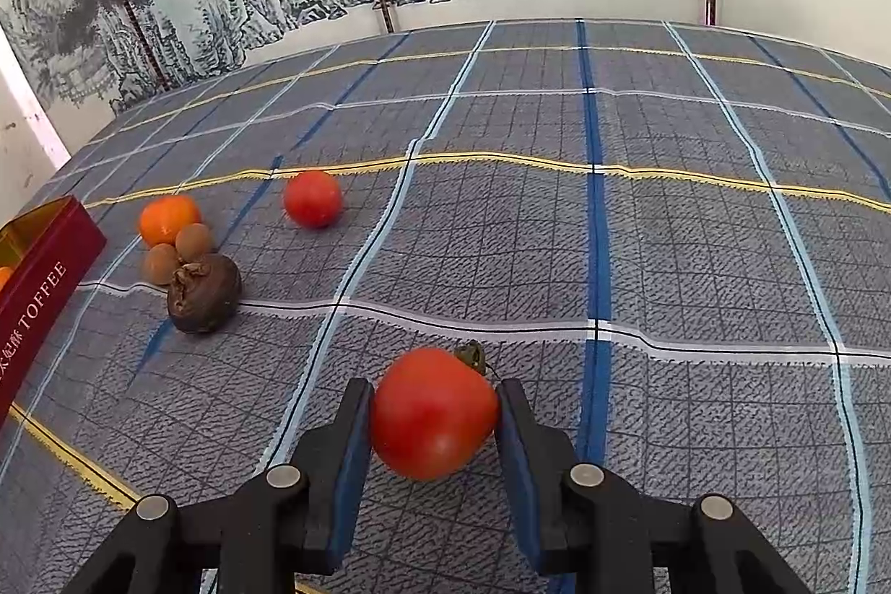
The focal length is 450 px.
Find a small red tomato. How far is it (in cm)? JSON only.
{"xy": [434, 411], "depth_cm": 10.1}
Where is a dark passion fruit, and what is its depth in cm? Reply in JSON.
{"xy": [205, 287], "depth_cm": 18.6}
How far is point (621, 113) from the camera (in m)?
0.260
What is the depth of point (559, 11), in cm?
53.5
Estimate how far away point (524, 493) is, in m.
0.078
